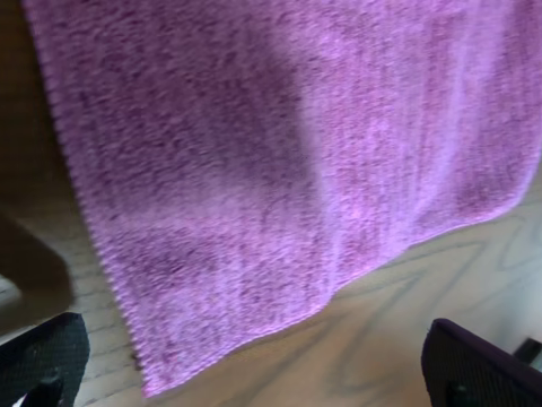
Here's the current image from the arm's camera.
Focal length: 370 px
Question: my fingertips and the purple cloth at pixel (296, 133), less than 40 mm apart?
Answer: Nope

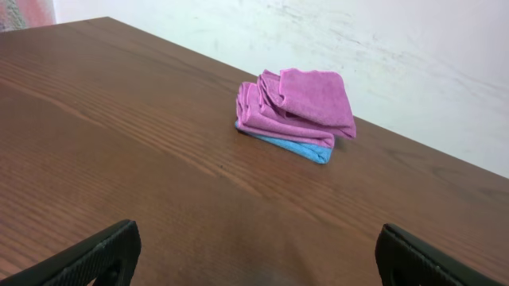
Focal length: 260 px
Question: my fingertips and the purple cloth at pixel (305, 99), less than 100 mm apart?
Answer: Nope

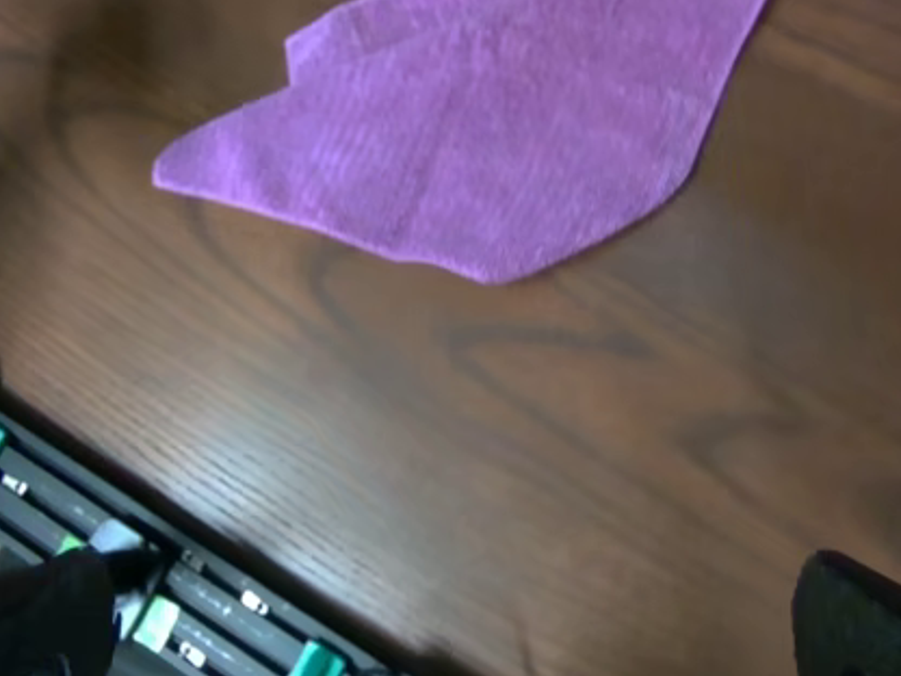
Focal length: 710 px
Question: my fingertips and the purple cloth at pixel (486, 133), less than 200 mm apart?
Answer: Nope

